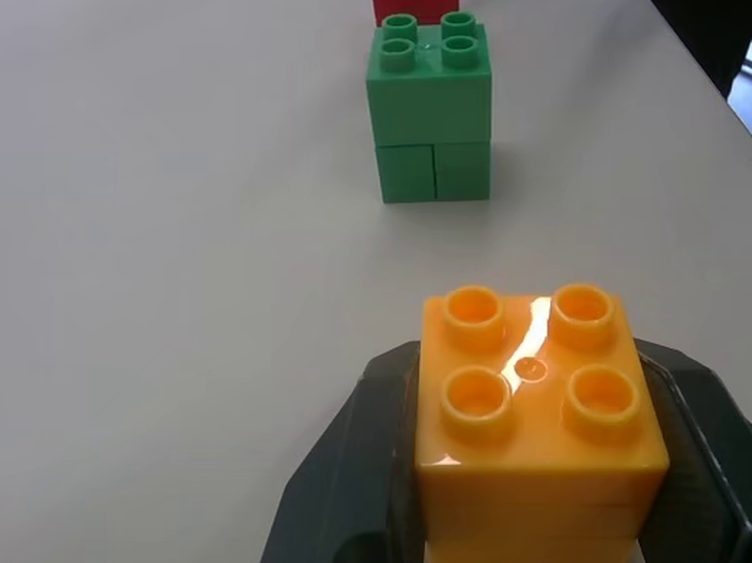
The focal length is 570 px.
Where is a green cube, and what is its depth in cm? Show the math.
Position in the image: (428, 79)
Edge pixels: (366, 81), (490, 76)
Size in the image = sqrt((490 - 366)^2 + (81 - 76)^2) = 124 px
Physical size ≈ 3.0 cm
Distance = focal length * physical size / size in the image = 570 * 3.0 / 124 = 13.8 cm
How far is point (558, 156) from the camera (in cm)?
17.0
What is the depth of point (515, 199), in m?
0.158
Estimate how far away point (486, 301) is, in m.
0.085
